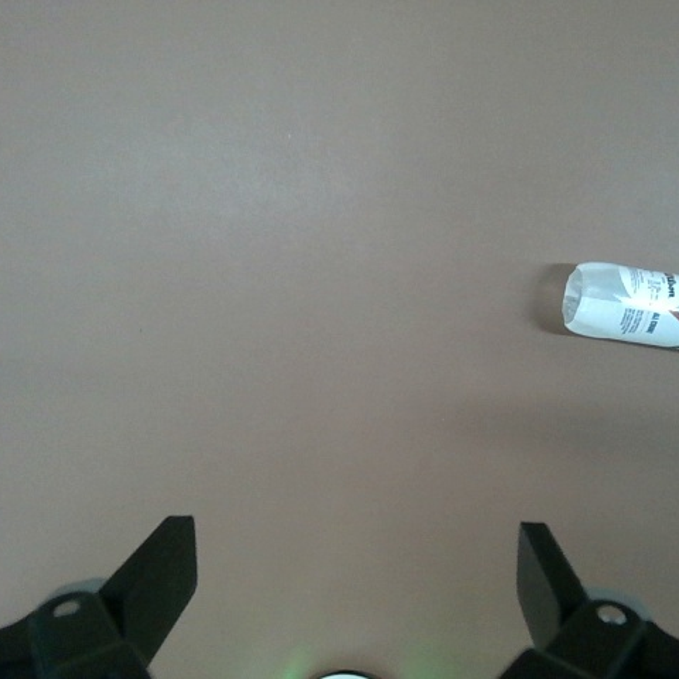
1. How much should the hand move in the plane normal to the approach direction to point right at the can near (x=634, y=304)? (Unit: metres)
right: 0.242 metres; up: 0.069 metres
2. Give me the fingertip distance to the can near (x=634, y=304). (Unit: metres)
0.444 metres
